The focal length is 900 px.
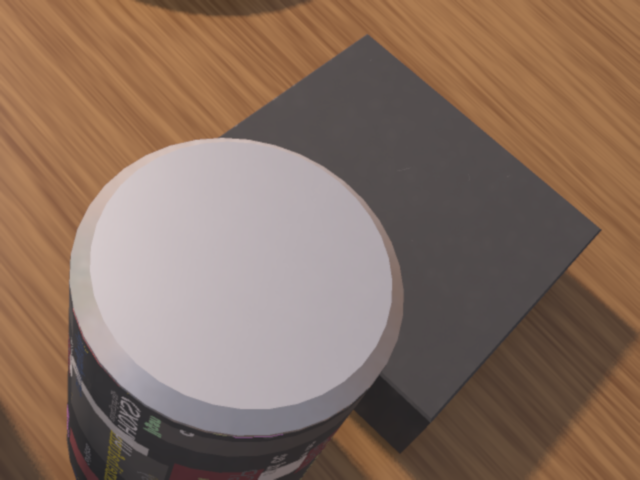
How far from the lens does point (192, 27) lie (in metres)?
0.376

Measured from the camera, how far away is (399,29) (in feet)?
1.330

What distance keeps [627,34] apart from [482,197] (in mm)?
172

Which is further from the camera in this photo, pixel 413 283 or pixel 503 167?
pixel 503 167

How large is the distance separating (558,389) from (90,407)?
18.6cm

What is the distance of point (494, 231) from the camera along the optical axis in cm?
31.8

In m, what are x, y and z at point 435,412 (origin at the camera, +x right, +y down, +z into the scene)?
(0.035, 0.053, 0.276)

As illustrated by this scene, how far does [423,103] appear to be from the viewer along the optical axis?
34.1 centimetres

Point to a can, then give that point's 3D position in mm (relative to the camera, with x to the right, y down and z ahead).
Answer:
(223, 315), at (-20, 16, 188)

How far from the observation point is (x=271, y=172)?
210 mm

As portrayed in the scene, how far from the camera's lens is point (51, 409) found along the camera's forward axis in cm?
28.1

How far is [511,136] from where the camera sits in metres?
0.388

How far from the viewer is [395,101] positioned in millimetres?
339

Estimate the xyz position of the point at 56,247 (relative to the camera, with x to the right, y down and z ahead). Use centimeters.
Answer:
(-9.0, 0.3, 31.0)

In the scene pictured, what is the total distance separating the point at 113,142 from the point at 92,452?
0.143m

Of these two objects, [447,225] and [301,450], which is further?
[447,225]

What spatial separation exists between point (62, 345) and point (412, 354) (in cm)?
11.3

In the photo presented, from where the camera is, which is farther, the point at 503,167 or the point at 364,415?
the point at 503,167
